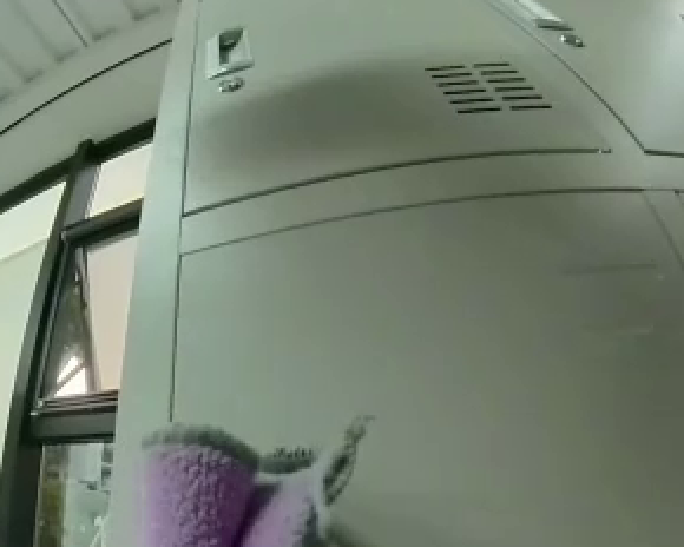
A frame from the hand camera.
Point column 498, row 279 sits 16.6 cm from the camera.
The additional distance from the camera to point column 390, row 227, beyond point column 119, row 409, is 5.0 cm.
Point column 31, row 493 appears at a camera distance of 68.9 cm.
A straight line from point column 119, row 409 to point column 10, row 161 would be 260.4 cm long.
